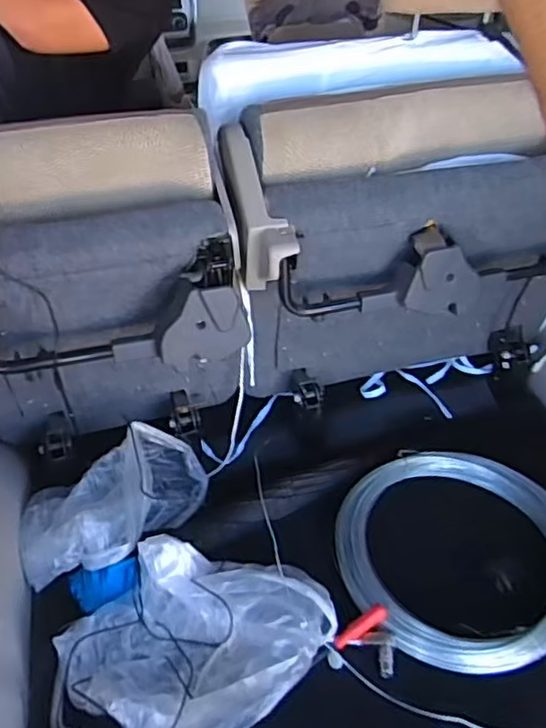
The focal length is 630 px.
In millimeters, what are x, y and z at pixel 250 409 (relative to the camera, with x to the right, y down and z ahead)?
(-50, 91, 1389)

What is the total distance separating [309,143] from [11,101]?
0.628 metres

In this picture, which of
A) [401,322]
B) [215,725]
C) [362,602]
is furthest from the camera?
[401,322]

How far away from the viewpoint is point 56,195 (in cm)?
96.7

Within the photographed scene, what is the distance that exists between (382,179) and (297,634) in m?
0.721

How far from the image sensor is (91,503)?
1130mm

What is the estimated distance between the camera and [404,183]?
1027 millimetres

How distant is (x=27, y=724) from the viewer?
93.0 centimetres

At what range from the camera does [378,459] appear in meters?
1.322

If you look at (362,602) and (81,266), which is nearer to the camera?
(81,266)

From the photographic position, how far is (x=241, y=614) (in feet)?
3.260

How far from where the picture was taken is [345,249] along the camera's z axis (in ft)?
3.519

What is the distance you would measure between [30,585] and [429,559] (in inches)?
27.65

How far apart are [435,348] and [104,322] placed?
0.751 m

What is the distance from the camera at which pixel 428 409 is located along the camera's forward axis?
1449 millimetres

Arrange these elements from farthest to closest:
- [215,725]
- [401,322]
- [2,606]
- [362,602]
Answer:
[401,322]
[362,602]
[2,606]
[215,725]

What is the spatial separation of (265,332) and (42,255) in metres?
0.448

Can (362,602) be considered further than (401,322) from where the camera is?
No

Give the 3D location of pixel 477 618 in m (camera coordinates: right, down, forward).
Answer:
(0.359, 0.441, 1.162)

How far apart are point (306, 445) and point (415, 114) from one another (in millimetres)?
688

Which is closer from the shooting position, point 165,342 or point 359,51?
point 165,342

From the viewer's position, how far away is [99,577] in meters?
1.072

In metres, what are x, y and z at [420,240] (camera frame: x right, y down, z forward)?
(0.247, -0.213, 1.058)
